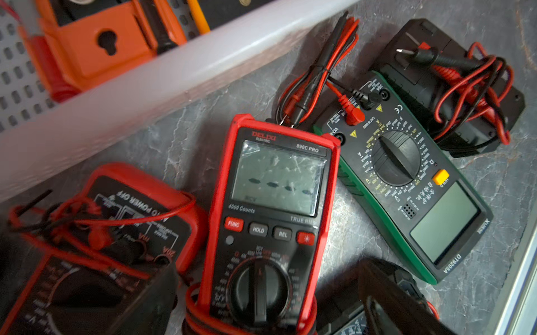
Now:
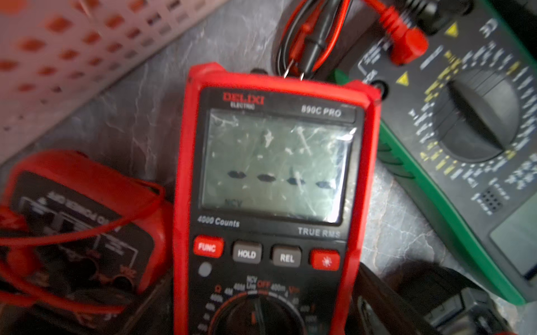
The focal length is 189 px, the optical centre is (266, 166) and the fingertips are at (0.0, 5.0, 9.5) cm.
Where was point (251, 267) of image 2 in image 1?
[259, 240]
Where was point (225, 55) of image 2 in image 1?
[241, 106]
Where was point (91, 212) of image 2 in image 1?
[147, 207]
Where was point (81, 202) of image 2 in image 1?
[141, 199]
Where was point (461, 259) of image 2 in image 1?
[399, 255]
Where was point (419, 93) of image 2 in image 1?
[363, 142]
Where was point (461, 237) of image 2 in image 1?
[393, 235]
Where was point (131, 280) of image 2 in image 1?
[170, 259]
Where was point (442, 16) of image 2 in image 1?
[371, 102]
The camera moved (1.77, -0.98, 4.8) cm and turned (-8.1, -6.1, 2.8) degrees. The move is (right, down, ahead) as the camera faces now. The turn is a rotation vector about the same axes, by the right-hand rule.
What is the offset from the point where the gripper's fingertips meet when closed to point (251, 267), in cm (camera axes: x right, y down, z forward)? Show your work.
Same point in image 1: (259, 240)
Lens distortion: small
Without the rotation = (259, 240) rotated by (8.1, 6.1, -2.8) degrees = (282, 211)
Parallax in y = 211 − 267 = -56 px
Pixels from centre = 211 − 166 = 45 px
Depth = (focal length × move down − pixels from centre × move ahead) ÷ parallax = (189 × (-0.98) − 45 × 4.8) ÷ (-56) = (-185.22 − 216) ÷ (-56) = -401.22 ÷ (-56) = 7.2 cm
Right of the camera ≈ -0.6 cm
Down from the camera ≈ 3.6 cm
From the fingertips = (right, down, depth) − fingertips = (-0.6, 3.6, 7.2) − (0.0, 5.0, 9.5) = (-0.6, -1.4, -2.3) cm
Between the fingers? no
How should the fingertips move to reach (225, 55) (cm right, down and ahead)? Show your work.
Same point in image 1: (241, 106)
Lens distortion: small
Without the rotation = (241, 106) rotated by (8.1, 6.1, -2.8) degrees = (257, 77)
Parallax in x = 257 − 225 = 32 px
Pixels from centre = 257 − 266 = -9 px
Depth = (focal length × move right − pixels from centre × move ahead) ÷ parallax = (189 × 1.77 − (-9) × 4.8) ÷ 32 = (334.53 − (-43.2)) ÷ 32 = 377.73 ÷ 32 = 11.8 cm
Right of the camera ≈ -2.6 cm
Down from the camera ≈ -6.5 cm
From the fingertips = (right, down, depth) − fingertips = (-2.6, -6.5, 11.8) − (0.0, 5.0, 9.5) = (-2.6, -11.5, 2.3) cm
Between the fingers? no
